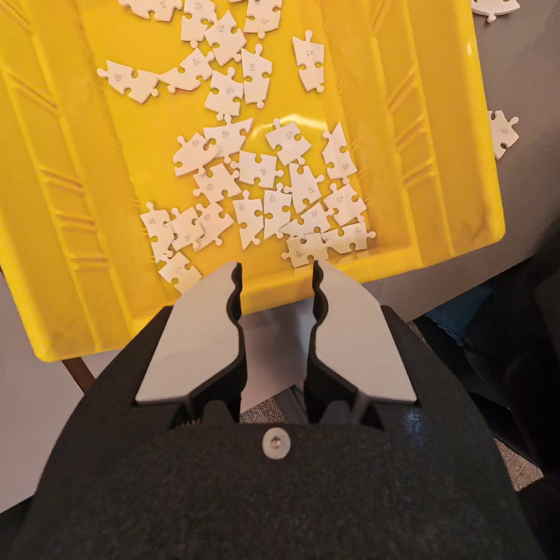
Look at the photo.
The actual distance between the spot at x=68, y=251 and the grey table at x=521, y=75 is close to 356 millimeters.
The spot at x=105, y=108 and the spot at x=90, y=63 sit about 32 millimeters from each other.
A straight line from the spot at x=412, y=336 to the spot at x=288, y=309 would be 134 millimeters long.
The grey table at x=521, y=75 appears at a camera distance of 196 millimeters.
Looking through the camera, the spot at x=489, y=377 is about 325 millimeters away.
